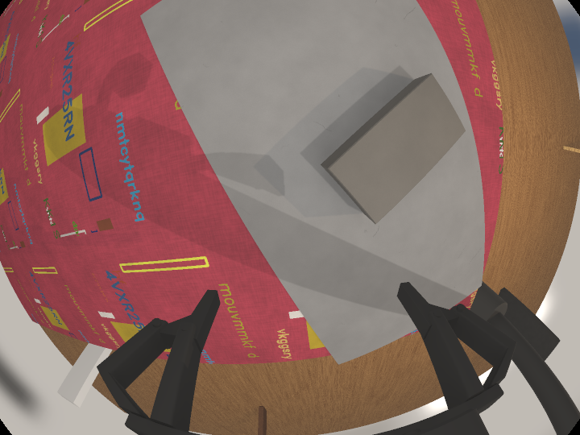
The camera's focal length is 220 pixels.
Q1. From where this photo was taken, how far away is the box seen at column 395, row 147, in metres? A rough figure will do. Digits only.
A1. 0.15

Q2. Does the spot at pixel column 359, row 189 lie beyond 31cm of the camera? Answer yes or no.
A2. No.

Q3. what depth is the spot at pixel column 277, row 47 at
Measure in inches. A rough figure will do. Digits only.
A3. 6

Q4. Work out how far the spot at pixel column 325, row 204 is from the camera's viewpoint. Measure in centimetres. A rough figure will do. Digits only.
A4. 20

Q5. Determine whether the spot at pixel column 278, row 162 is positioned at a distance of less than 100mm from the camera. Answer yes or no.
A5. No.

